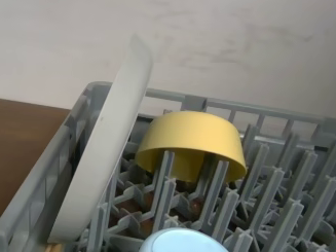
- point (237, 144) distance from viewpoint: 13.9 in
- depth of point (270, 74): 24.7 in
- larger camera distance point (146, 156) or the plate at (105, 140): point (146, 156)
